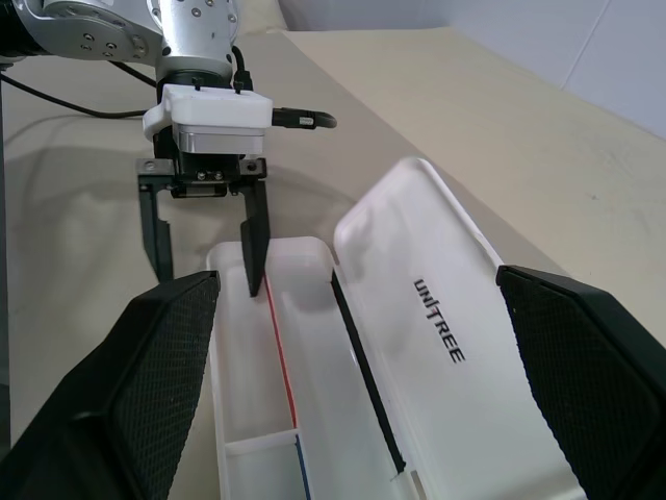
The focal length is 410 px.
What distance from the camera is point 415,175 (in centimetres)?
27.4

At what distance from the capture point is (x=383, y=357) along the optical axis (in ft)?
0.810

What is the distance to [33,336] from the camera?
0.240 metres

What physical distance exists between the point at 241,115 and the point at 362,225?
4.99 inches

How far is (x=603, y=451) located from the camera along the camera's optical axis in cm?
6.5

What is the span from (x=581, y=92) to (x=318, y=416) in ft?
2.298

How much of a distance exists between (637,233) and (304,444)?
15.02 inches

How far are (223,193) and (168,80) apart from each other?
75 millimetres

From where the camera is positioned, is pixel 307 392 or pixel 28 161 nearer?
pixel 307 392

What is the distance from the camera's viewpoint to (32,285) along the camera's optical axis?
0.264 m

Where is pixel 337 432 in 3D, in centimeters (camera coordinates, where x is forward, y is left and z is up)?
(21.3, -0.4, -9.5)

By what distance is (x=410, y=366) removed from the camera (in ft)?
0.757

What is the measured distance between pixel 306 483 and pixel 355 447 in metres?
0.030

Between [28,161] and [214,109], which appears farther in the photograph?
[28,161]

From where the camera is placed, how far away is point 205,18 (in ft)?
0.809

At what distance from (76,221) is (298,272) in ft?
0.576

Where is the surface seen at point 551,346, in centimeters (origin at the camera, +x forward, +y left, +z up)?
(7.9, -4.3, -1.9)

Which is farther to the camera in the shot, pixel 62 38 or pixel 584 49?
pixel 584 49

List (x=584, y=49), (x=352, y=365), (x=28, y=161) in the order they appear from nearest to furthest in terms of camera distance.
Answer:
(x=352, y=365) < (x=28, y=161) < (x=584, y=49)

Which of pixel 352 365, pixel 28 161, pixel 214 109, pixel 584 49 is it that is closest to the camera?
pixel 214 109

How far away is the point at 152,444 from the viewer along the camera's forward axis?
64mm

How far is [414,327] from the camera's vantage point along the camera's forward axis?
0.237m

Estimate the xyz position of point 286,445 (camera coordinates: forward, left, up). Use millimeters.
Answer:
(207, 21, -98)
